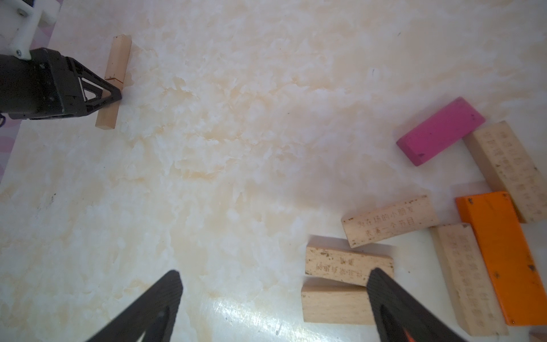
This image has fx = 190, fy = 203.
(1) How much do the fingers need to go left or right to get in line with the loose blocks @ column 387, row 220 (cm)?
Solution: Looks like 10.4 cm to the right.
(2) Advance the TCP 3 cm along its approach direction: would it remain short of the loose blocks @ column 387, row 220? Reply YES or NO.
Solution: YES
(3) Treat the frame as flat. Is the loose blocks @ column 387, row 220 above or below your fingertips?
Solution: In the frame, the loose blocks @ column 387, row 220 is above the fingertips.
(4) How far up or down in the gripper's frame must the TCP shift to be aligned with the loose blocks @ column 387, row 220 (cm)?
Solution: You'd move 2.5 cm down.
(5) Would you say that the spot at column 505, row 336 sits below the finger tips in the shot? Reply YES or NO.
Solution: YES.
